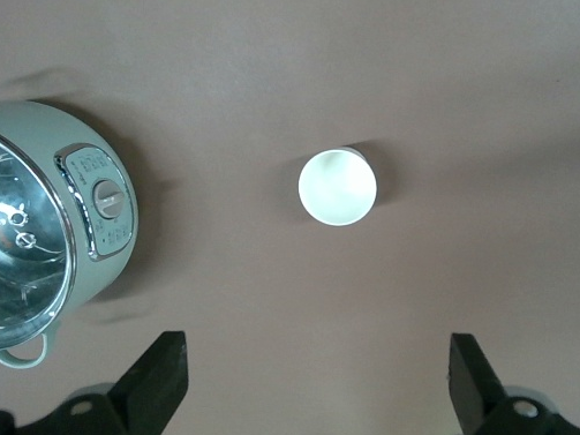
relative position of the cup at pixel x=338, y=178 wrt fingertips in gripper coords
A. right by 0 cm, up by 4 cm and forward by 36 cm
B. right by 0 cm, down by 4 cm and forward by 36 cm
A
